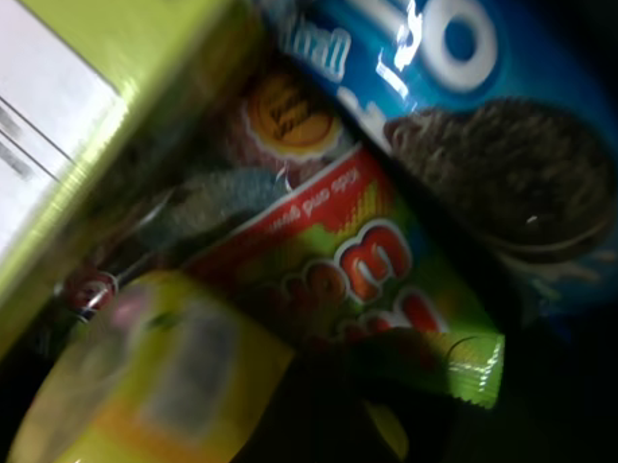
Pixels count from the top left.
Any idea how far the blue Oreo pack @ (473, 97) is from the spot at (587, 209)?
I'd say 3.2 cm.
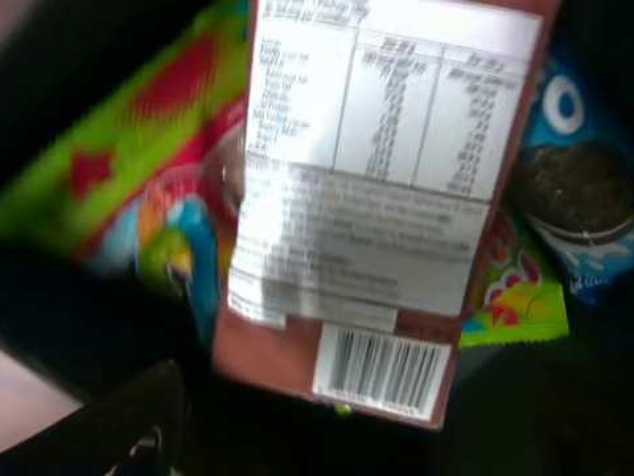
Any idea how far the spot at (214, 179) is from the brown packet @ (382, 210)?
I'd say 6.2 cm.
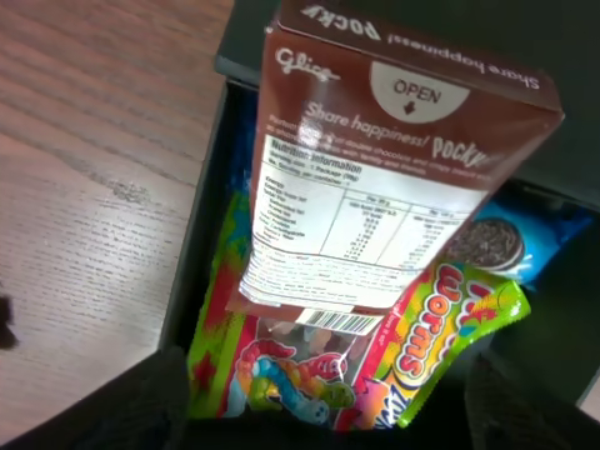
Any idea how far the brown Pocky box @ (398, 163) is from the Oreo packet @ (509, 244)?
I'd say 11.3 cm.
